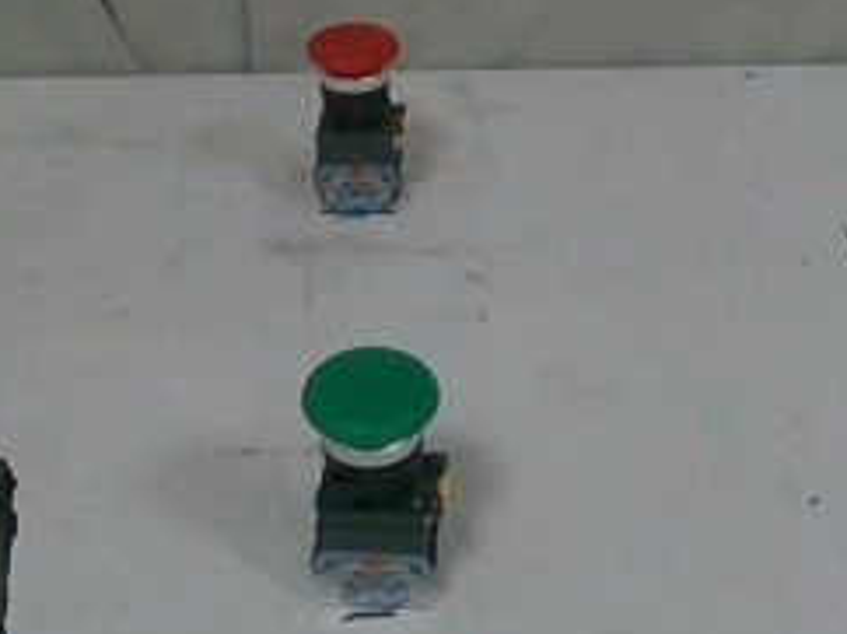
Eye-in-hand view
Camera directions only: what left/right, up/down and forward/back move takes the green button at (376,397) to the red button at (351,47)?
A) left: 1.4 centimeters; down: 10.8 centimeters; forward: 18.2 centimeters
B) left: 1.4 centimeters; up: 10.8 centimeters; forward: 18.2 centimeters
B)
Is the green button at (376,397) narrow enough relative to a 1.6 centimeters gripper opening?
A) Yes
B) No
B)
